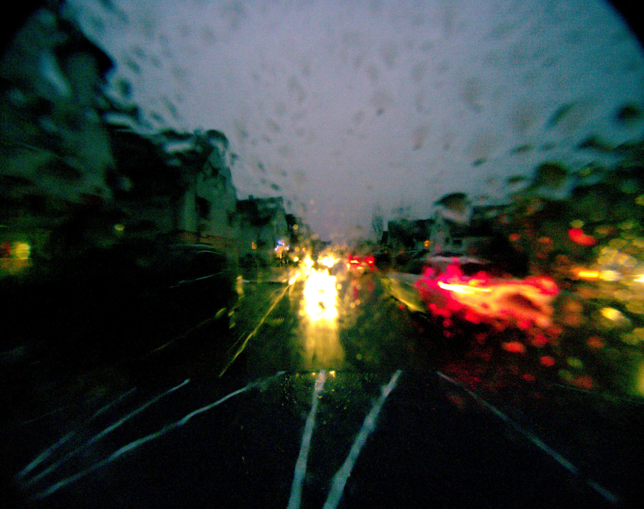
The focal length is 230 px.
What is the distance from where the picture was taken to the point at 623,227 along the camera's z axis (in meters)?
16.4

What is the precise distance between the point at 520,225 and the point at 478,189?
6.02 feet

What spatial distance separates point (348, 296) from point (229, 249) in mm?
12180

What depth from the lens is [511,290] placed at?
3.35 m

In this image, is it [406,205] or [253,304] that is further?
[406,205]

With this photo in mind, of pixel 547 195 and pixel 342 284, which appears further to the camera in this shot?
pixel 342 284

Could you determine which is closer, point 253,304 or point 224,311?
point 224,311

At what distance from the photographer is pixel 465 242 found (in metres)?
34.1

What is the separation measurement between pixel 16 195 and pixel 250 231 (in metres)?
28.8

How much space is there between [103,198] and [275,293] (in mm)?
6424

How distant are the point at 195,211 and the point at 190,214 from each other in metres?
0.31

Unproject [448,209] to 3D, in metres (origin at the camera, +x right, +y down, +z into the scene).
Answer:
(20.83, -7.90, 37.66)

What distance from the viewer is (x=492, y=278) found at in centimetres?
360

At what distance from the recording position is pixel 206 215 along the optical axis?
47.4ft

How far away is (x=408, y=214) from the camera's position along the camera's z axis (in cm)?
1729

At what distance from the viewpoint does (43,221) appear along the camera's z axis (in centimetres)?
549

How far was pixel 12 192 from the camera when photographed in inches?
171

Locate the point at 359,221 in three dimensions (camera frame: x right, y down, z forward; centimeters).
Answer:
(614, -596, 3822)

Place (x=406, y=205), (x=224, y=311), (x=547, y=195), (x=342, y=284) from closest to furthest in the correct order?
(x=224, y=311) < (x=547, y=195) < (x=342, y=284) < (x=406, y=205)

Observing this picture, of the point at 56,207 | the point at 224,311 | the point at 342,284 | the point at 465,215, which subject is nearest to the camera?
the point at 224,311

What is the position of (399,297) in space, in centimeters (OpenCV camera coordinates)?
(219, 116, 653)

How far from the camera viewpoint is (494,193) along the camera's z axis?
8.17 m

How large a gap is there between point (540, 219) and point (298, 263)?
1099 inches
